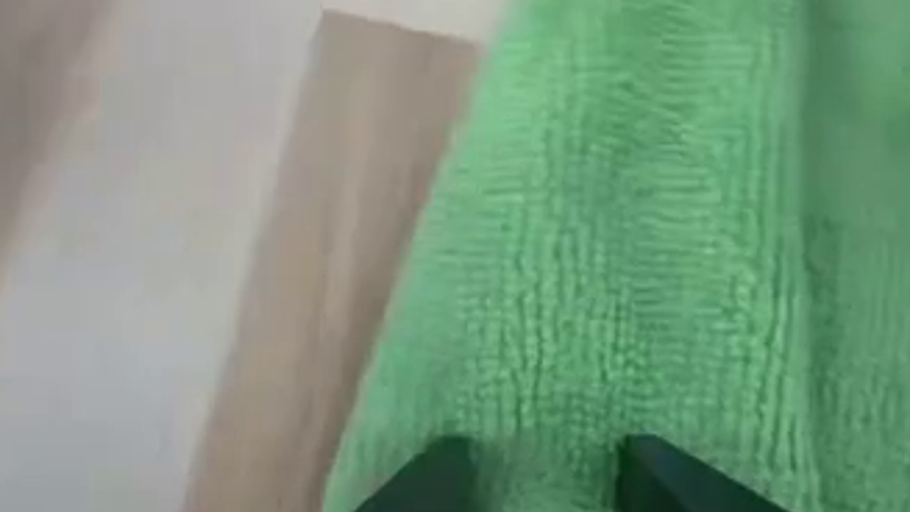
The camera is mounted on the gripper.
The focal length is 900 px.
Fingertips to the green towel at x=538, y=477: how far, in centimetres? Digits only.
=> 0.3
